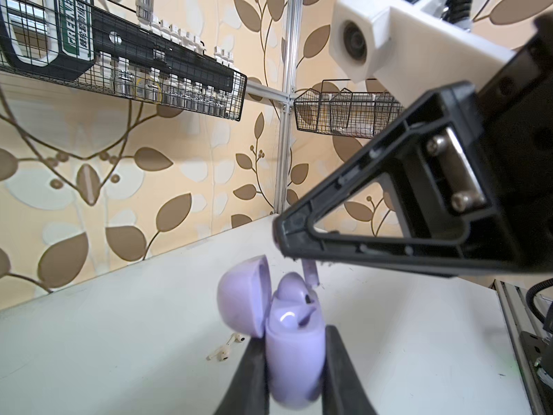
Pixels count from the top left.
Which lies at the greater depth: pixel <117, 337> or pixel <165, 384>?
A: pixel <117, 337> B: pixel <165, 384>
A
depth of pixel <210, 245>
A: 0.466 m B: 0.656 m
B
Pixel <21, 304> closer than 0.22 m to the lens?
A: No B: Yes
A
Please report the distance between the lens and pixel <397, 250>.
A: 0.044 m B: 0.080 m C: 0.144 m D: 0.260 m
B
